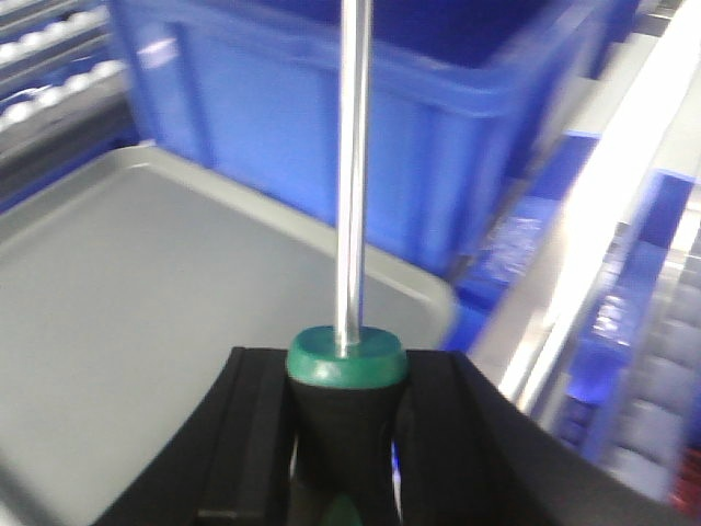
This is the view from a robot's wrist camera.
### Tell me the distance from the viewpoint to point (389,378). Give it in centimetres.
It's 10 cm away.

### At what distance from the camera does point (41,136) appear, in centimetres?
Close to 52 cm.

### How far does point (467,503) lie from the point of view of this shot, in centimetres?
Roughly 7 cm from the viewpoint.

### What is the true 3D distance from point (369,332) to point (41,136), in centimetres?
approx 51 cm

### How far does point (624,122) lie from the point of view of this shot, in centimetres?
About 49 cm.

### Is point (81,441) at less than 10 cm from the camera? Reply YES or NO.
NO

